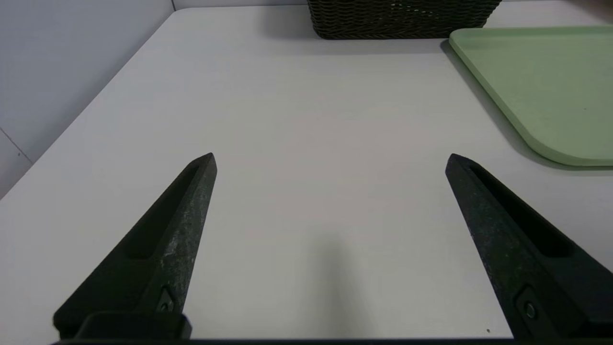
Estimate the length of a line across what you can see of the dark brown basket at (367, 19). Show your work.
Actual size ≈ 23.6 cm
Edges: (311, 19), (486, 19)
Size in pixels = 486 − 311 = 175 px
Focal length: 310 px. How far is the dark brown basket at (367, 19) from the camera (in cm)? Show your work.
Distance from the camera = focal length × actual size / size in pixels = 310 × 23.6 / 175 = 41.8 cm
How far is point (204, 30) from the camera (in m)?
0.475
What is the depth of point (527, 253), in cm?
7.6
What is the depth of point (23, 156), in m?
0.272
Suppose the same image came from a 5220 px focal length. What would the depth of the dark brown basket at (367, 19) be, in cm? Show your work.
Distance from the camera = focal length × actual size / size in pixels = 5220 × 23.6 / 175 = 704.0 cm
